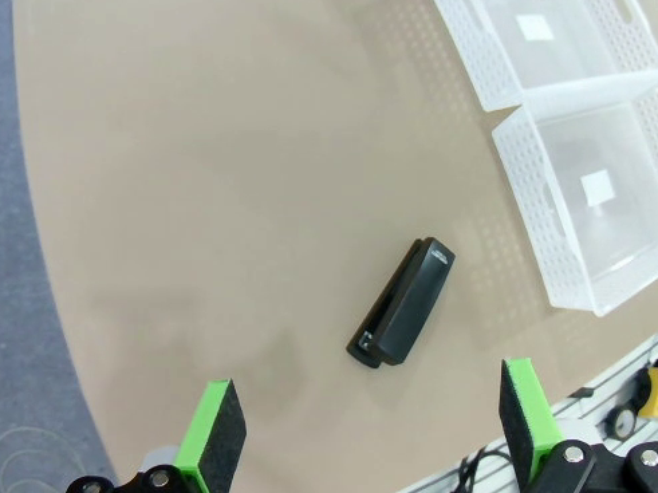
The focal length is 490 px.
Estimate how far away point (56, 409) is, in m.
1.08
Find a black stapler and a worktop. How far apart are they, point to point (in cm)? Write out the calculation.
Black stapler: at (401, 303), depth ≈ 37.7 cm
Worktop: at (228, 158), depth ≈ 40.4 cm
Offset across the image ≈ 18.5 cm
Depth offset = 40.4 − 37.7 = 2.7 cm
Straight-line distance = √(offset across the image² + depth offset²) = √(18.5² + 2.7²) = 18.7 cm
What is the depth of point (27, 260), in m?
1.12
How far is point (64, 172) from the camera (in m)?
0.37
